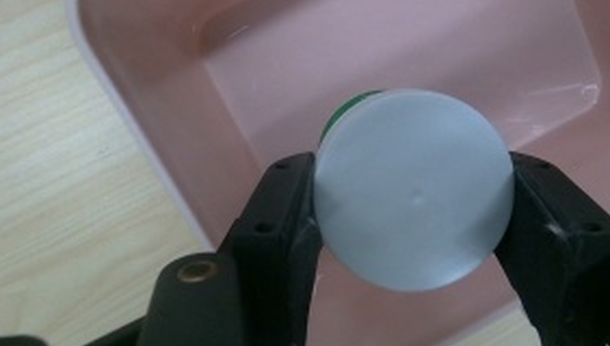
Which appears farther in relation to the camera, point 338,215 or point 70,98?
point 70,98

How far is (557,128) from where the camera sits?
265 mm

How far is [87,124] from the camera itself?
262mm

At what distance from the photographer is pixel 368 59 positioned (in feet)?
0.842

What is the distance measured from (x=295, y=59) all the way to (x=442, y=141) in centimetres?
18.0

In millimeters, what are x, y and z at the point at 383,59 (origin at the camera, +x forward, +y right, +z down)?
(257, 44, -63)

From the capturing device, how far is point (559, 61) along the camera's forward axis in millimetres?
258

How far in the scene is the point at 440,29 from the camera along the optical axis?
253 mm

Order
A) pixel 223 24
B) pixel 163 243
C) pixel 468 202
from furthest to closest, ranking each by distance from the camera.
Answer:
pixel 163 243 → pixel 223 24 → pixel 468 202

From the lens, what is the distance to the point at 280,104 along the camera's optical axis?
26.1cm

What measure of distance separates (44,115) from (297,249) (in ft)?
0.749

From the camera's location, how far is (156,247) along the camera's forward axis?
0.277m

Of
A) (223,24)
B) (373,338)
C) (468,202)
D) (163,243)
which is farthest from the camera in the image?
(163,243)

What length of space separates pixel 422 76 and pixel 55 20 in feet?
0.633

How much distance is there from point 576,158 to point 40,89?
28.2 centimetres

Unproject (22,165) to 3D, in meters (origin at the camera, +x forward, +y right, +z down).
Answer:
(0.266, -0.147, -0.004)

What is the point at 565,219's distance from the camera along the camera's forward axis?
0.072m

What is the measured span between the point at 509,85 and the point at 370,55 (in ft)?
0.275

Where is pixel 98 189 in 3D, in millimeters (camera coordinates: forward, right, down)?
(269, -110, 9)

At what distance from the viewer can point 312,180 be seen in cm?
9.5

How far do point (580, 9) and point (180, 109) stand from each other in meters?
0.225

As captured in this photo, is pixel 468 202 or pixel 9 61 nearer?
pixel 468 202

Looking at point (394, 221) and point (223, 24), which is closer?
point (394, 221)
